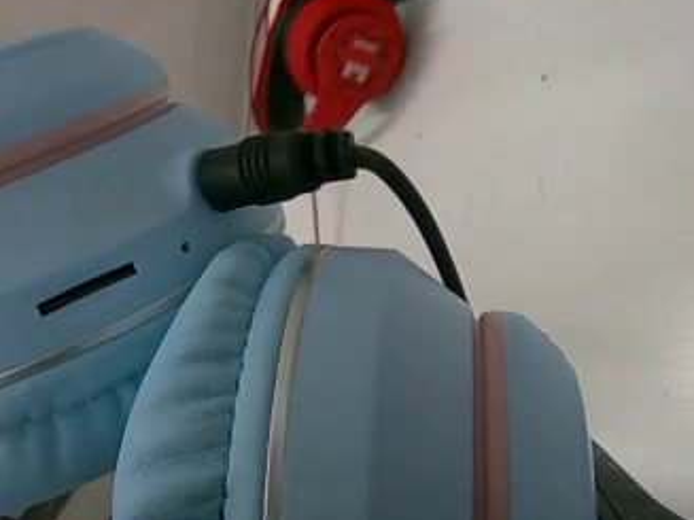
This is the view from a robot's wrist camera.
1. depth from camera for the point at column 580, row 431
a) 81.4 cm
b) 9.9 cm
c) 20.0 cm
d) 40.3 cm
b) 9.9 cm
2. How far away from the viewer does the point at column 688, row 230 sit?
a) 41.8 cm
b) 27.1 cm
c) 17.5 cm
a) 41.8 cm
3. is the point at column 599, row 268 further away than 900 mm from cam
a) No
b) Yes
a) No
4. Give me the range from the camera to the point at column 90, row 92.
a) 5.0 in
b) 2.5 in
a) 5.0 in
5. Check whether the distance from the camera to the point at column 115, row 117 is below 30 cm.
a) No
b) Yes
b) Yes
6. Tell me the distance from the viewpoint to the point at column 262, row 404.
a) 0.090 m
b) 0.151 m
a) 0.090 m
